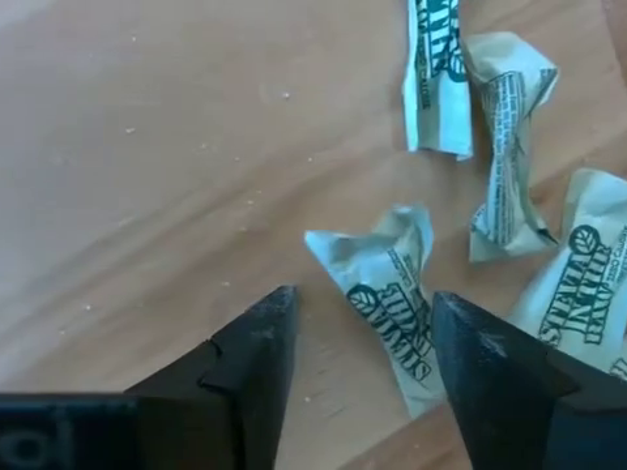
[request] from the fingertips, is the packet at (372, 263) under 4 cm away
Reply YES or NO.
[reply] YES
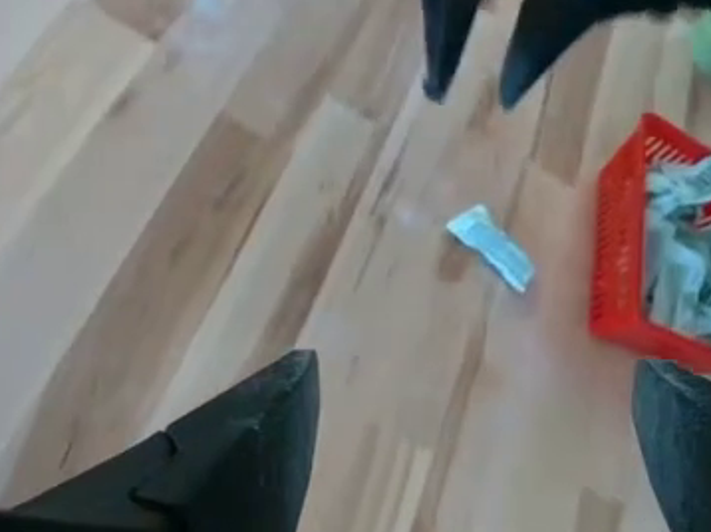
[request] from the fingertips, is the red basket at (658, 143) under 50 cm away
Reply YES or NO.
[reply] YES
